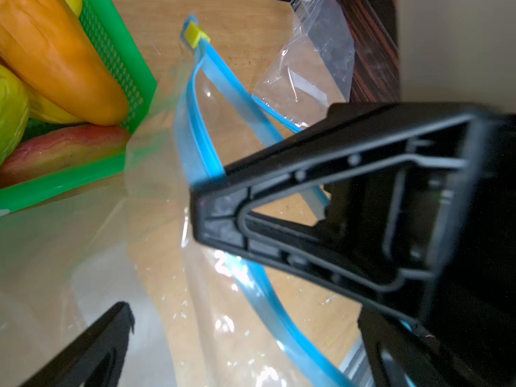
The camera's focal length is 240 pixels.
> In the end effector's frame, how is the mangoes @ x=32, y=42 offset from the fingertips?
left 16.1 cm / up 9.2 cm / forward 14.5 cm
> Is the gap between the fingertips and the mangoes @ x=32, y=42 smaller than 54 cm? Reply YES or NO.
YES
